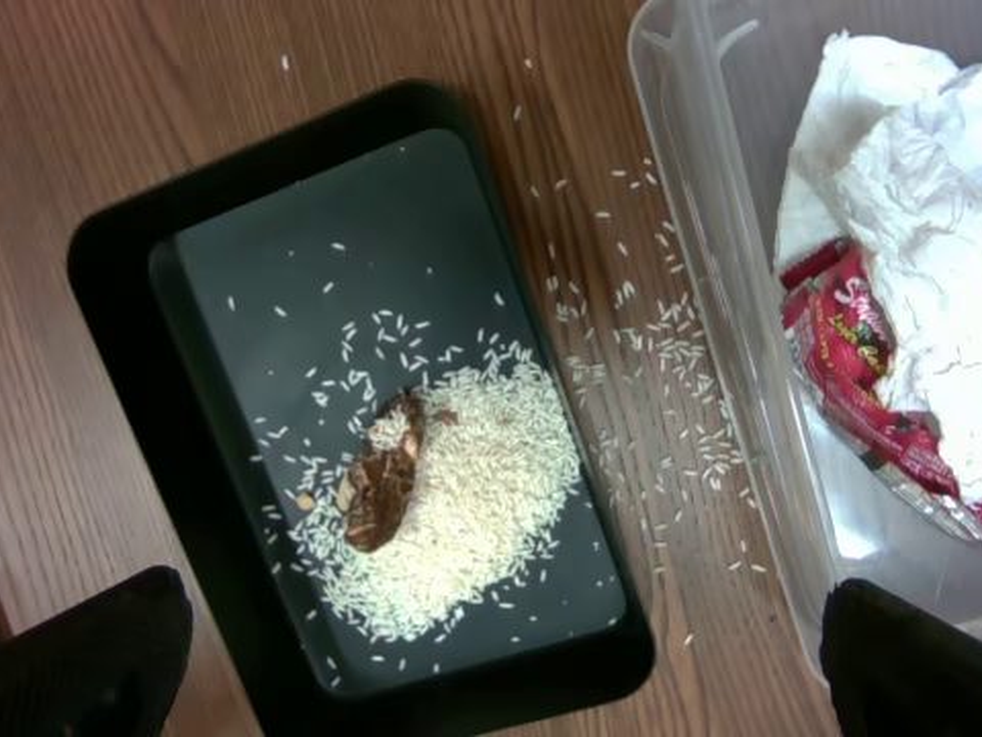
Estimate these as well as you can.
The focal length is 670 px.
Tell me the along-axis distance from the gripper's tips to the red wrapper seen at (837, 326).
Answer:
0.181 meters
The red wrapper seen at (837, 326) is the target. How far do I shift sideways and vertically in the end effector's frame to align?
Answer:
Right 0.134 meters, then down 0.030 meters
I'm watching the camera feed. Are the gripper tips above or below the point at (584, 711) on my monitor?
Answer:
Above
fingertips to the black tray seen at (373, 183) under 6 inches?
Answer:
No
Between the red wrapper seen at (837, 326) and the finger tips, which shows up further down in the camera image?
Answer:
The finger tips
